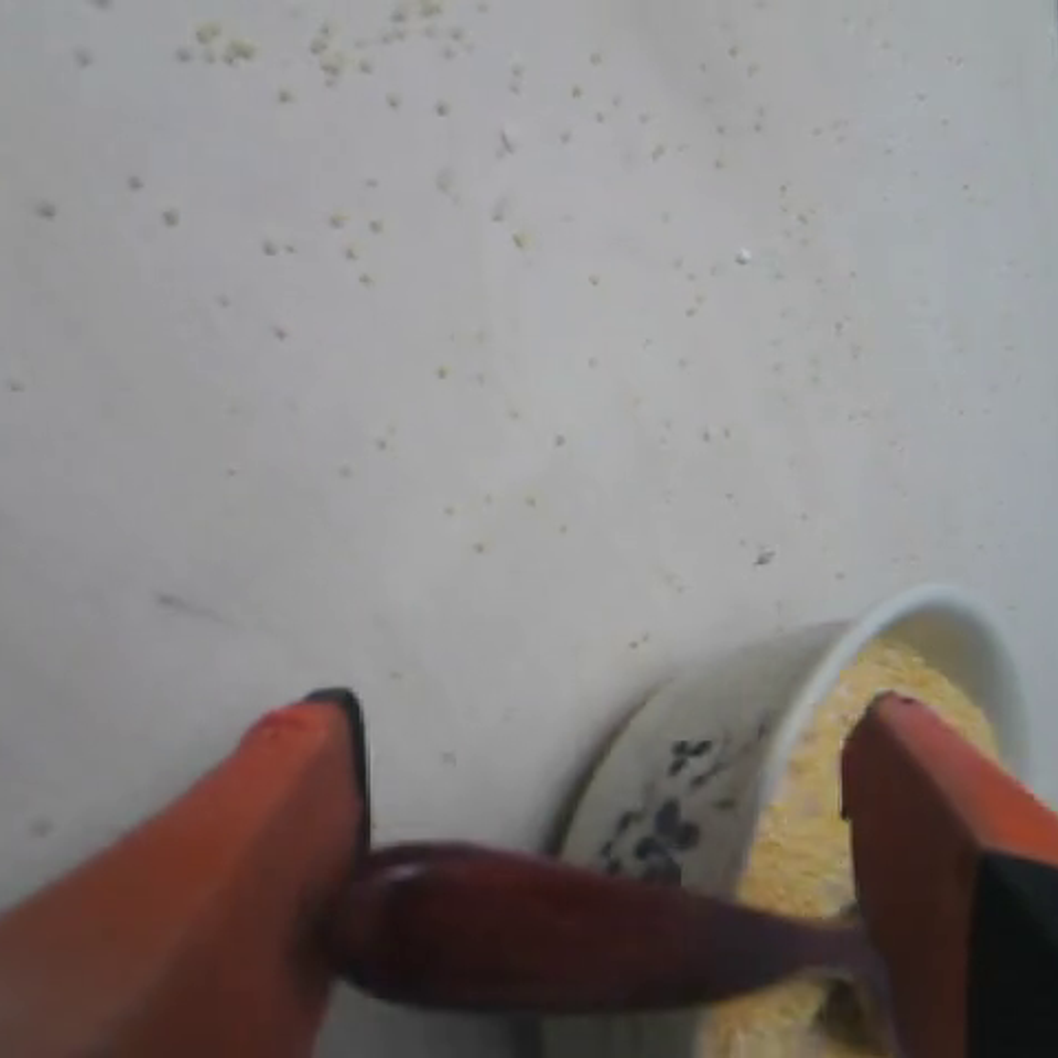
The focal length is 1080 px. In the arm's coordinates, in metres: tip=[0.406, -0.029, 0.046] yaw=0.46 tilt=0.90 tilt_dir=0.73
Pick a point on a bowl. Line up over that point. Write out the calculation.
Bowl: at (682, 814)
Going straight down, the gripper lands at: (323, 669)
Gap right in the picture ≈ 0.031 m
Gap up in the picture ≈ -0.020 m
Picture right, in the arm's axes = (cos(yaw), sin(yaw)) = (cos(0.46), sin(0.46)) = (0.896, 0.444)
Picture up, in the arm's axes = (-sin(yaw), cos(yaw)) = (-0.444, 0.896)
Move = gap right * picture right + gap up * picture up = 0.031 * (0.896, 0.444) + (-0.020) * (-0.444, 0.896) = (0.037, -0.004) m
New position = tip + move = (0.406, -0.029) + (0.037, -0.004) = (0.443, -0.033) m
Distance to move = sqrt(0.037^2 + (-0.004)^2) = 0.037 m
Lined up before moving (within 0.02 m)? 0.037 >= 0.02, so no
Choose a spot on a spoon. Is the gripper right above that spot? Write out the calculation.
Spoon: at (547, 929)
Going straight down, the gripper lands at: (323, 669)
Gap right in the picture ≈ -0.018 m (measured parallel to the ground, though from here the point appears right of the landing spot)
Gap up in the picture ≈ -0.008 m
Picture right, in the arm's axes = (cos(yaw), sin(yaw)) = (cos(0.46), sin(0.46)) = (0.896, 0.444)
Picture up, in the arm's axes = (-sin(yaw), cos(yaw)) = (-0.444, 0.896)
Move = gap right * picture right + gap up * picture up = -0.018 * (0.896, 0.444) + (-0.008) * (-0.444, 0.896) = (-0.013, -0.015) m
New position = tip + move = (0.406, -0.029) + (-0.013, -0.015) = (0.393, -0.044) m
Distance to move = sqrt((-0.013)^2 + (-0.015)^2) = 0.01985 m
Lined up (within 0.02 m)? 0.01985 < 0.02, so yes
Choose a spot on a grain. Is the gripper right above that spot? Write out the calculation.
Grain: at (810, 847)
Going straight down, the gripper lands at: (323, 669)
Gap right in the picture ≈ 0.056 m
Gap up in the picture ≈ -0.033 m
Picture right, in the arm's axes = (cos(yaw), sin(yaw)) = (cos(0.46), sin(0.46)) = (0.896, 0.444)
Picture up, in the arm's axes = (-sin(yaw), cos(yaw)) = (-0.444, 0.896)
Move = gap right * picture right + gap up * picture up = 0.056 * (0.896, 0.444) + (-0.033) * (-0.444, 0.896) = (0.065, -0.005) m
New position = tip + move = (0.406, -0.029) + (0.065, -0.005) = (0.471, -0.034) m
Distance to move = sqrt(0.065^2 + (-0.005)^2) = 0.065 m
Lined up (within 0.02 m)? 0.065 >= 0.02, so no
